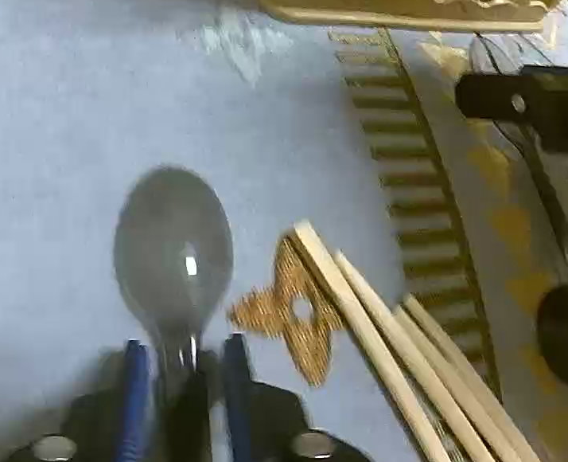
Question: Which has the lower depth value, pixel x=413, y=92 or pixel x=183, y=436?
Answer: pixel x=183, y=436

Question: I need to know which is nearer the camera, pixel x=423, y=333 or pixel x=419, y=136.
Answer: pixel x=423, y=333

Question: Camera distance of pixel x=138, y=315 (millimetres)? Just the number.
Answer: 129

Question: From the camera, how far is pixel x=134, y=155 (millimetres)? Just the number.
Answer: 146

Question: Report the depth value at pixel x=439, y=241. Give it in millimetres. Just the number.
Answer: 169

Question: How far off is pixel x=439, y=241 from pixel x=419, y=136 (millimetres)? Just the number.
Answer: 42

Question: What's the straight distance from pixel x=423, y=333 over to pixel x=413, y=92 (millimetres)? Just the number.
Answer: 97

